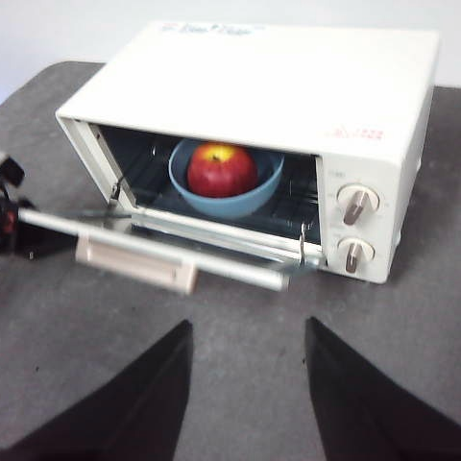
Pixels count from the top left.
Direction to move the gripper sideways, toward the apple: left.
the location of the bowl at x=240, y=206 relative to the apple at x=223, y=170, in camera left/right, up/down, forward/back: 2cm right, 4cm down and 1cm forward
